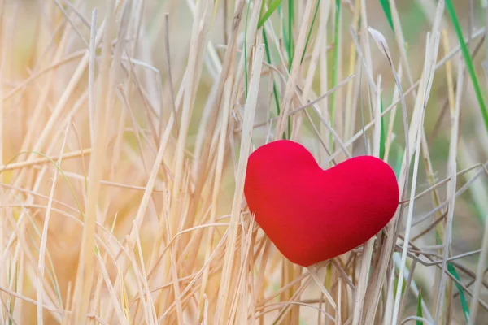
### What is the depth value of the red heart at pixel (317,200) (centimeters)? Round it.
Around 43 cm.

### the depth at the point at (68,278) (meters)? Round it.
Roughly 0.57 m from the viewpoint.

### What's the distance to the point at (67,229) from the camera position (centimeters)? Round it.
Somewhere near 59 cm.

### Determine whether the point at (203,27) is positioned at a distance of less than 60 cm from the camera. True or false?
true

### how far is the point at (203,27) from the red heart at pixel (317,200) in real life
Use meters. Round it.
Best guess: 0.15 m.

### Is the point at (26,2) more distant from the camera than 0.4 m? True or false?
true

